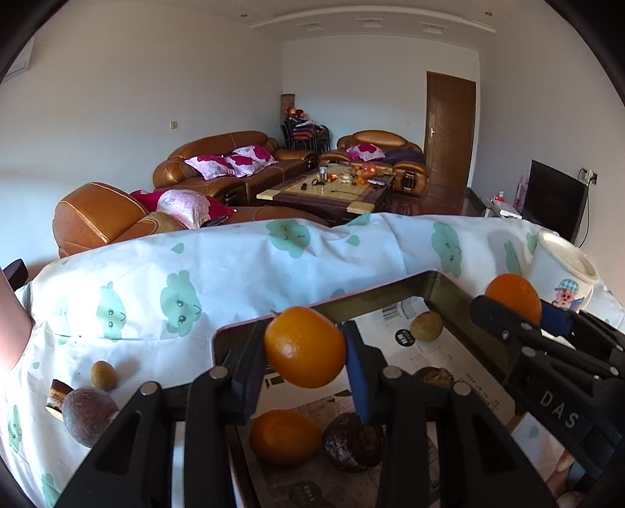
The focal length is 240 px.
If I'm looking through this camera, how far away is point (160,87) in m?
1.66 meters
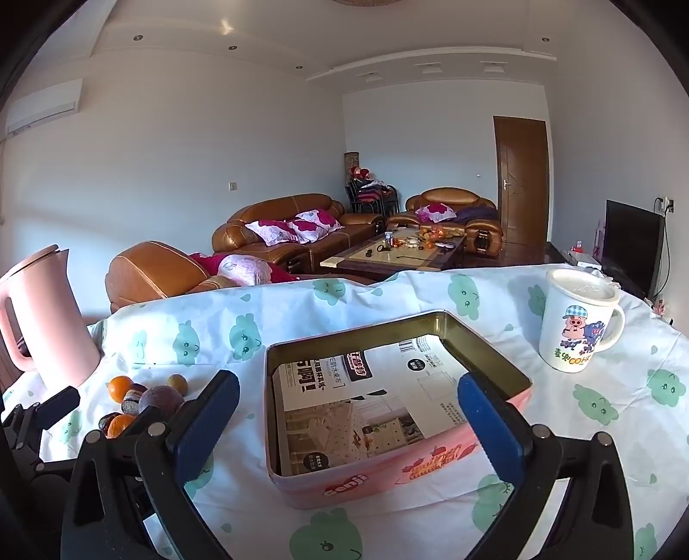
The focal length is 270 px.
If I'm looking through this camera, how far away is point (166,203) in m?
1.91 meters
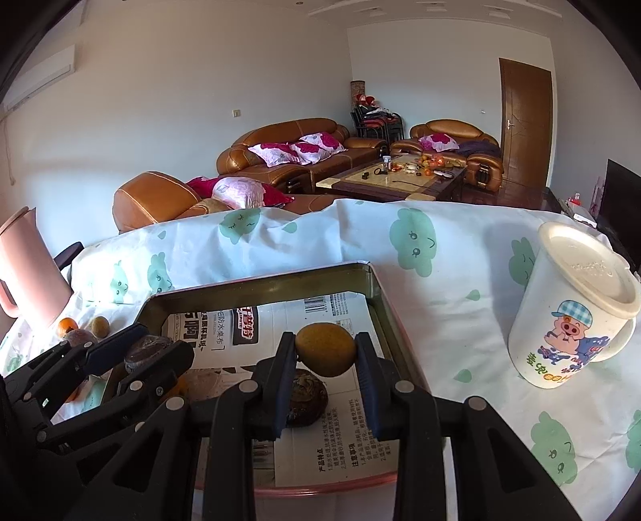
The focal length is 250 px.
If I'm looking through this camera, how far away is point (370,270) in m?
0.19 meters
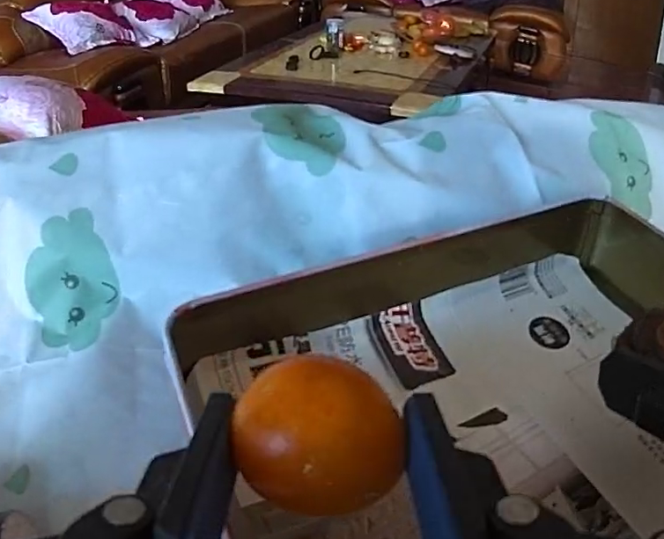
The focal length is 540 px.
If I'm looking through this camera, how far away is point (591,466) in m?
0.16 meters
